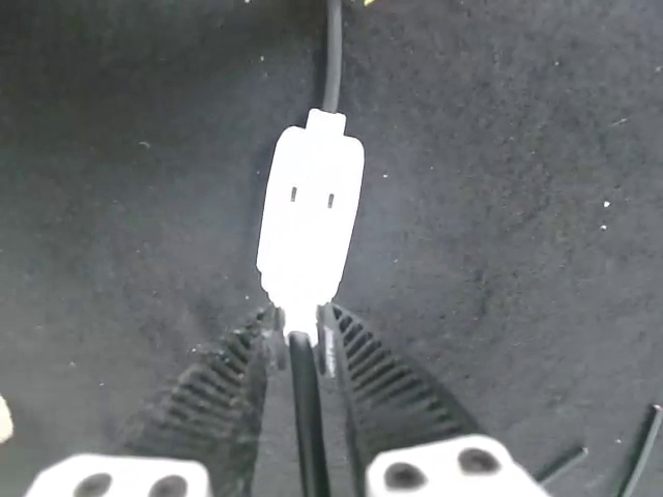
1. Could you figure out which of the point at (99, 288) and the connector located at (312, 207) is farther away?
My answer is the point at (99, 288).
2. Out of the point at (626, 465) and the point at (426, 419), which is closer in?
The point at (426, 419), by the look of it.
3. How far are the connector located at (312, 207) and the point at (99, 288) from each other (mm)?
It comes to 103 mm.
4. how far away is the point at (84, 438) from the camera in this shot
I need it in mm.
The point at (84, 438) sits about 219 mm away.
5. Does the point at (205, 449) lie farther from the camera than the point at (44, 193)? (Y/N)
N
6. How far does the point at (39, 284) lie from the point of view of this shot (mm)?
181 mm.
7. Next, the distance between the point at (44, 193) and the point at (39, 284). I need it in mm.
Best guess: 39 mm.
